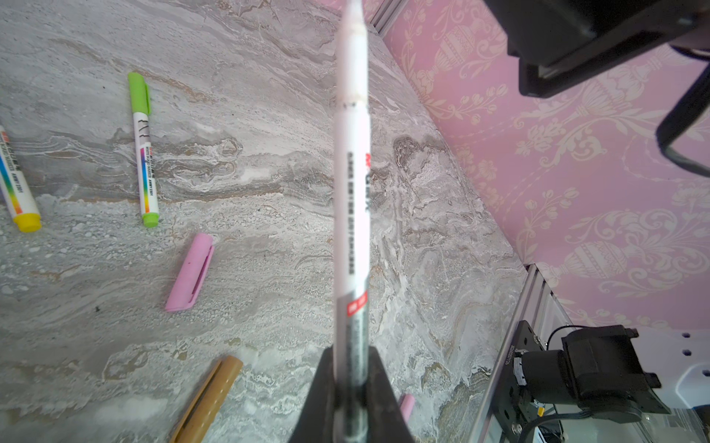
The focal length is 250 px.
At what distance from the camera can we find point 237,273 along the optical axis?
0.219 metres

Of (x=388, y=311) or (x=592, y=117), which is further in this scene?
(x=592, y=117)

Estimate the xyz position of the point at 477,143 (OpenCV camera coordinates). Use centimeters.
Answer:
(31.5, -17.3, 62.8)

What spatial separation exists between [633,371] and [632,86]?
459mm

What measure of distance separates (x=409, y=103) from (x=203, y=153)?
0.477 metres

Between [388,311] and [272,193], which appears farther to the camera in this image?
[388,311]

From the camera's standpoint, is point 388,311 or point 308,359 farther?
point 388,311

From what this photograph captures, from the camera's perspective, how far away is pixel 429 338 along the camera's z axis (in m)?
0.316

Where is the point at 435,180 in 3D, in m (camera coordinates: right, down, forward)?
(0.168, -0.069, 0.503)

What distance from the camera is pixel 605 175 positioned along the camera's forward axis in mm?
498

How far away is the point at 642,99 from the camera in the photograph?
44.5 cm

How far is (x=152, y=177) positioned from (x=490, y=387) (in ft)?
1.481

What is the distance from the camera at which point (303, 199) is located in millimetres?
293

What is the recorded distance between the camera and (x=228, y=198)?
0.242 m

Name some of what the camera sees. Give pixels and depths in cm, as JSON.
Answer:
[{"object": "white printed pen", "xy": [351, 199], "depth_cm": 6.8}, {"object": "tan cap", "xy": [209, 399], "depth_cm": 16.7}, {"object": "pink cap", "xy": [190, 274], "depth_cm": 19.0}]

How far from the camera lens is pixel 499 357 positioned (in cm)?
38.2

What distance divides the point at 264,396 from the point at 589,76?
0.857 ft

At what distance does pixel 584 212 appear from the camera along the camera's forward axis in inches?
21.00
